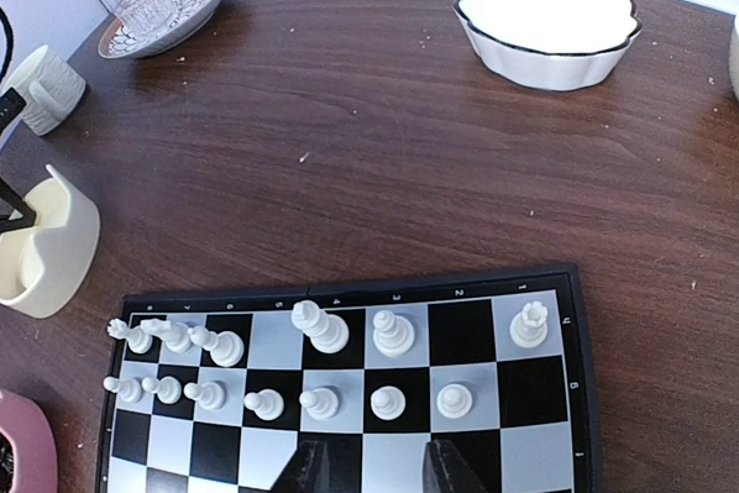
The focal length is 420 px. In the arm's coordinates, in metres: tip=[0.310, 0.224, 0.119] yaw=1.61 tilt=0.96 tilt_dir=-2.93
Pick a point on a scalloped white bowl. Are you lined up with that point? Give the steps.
Scalloped white bowl: pixel (550, 27)
Going straight down, the gripper lands at: (424, 460)
Error right in the image ≈ 0.132 m
Error up in the image ≈ 0.294 m
Image right, in the arm's axes = (cos(yaw), sin(yaw)) = (cos(1.61), sin(1.61)) = (-0.039, 0.999)
Image up, in the arm's axes = (-sin(yaw), cos(yaw)) = (-0.999, -0.039)
Move = error right × image right + error up × image up = 0.132 × (-0.039, 0.999) + 0.294 × (-0.999, -0.039) = (-0.299, 0.120) m
Target = tip + move = (0.310, 0.224) + (-0.299, 0.120) = (0.011, 0.344) m
Length of the move = √((-0.299)² + 0.120²) = 0.322 m
Lined up (within 0.02 m)? 0.322 ≥ 0.02, so no
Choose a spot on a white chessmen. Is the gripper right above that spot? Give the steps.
White chessmen: pixel (328, 330)
Going straight down, the gripper lands at: (424, 460)
Error right in the image ≈ -0.041 m
Error up in the image ≈ 0.062 m
Image right, in the arm's axes = (cos(yaw), sin(yaw)) = (cos(1.61), sin(1.61)) = (-0.039, 0.999)
Image up, in the arm's axes = (-sin(yaw), cos(yaw)) = (-0.999, -0.039)
Move = error right × image right + error up × image up = -0.041 × (-0.039, 0.999) + 0.062 × (-0.999, -0.039) = (-0.060, -0.043) m
Target = tip + move = (0.310, 0.224) + (-0.060, -0.043) = (0.250, 0.181) m
Length of the move = √((-0.060)² + (-0.043)²) = 0.074 m
Lined up (within 0.02 m)? 0.074 ≥ 0.02, so no
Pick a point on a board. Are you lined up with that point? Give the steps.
Board: pixel (184, 470)
Going straight down, the gripper lands at: (424, 460)
Error right in the image ≈ -0.129 m
Error up in the image ≈ -0.012 m
Image right, in the arm's axes = (cos(yaw), sin(yaw)) = (cos(1.61), sin(1.61)) = (-0.039, 0.999)
Image up, in the arm's axes = (-sin(yaw), cos(yaw)) = (-0.999, -0.039)
Move = error right × image right + error up × image up = -0.129 × (-0.039, 0.999) + (-0.012) × (-0.999, -0.039) = (0.017, -0.128) m
Target = tip + move = (0.310, 0.224) + (0.017, -0.128) = (0.327, 0.096) m
Length of the move = √(0.017² + (-0.128)²) = 0.129 m
Lined up (within 0.02 m)? 0.129 ≥ 0.02, so no
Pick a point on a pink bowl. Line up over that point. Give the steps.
Pink bowl: pixel (33, 445)
Going straight down, the gripper lands at: (424, 460)
Error right in the image ≈ -0.269 m
Error up in the image ≈ -0.020 m (measured in the arm's xy plane; from this camera angle, the point appears above the landing spot)
Image right, in the arm's axes = (cos(yaw), sin(yaw)) = (cos(1.61), sin(1.61)) = (-0.039, 0.999)
Image up, in the arm's axes = (-sin(yaw), cos(yaw)) = (-0.999, -0.039)
Move = error right × image right + error up × image up = -0.269 × (-0.039, 0.999) + (-0.020) × (-0.999, -0.039) = (0.030, -0.268) m
Target = tip + move = (0.310, 0.224) + (0.030, -0.268) = (0.340, -0.044) m
Length of the move = √(0.030² + (-0.268)²) = 0.270 m
Lined up already (within 0.02 m)? 0.270 ≥ 0.02, so no
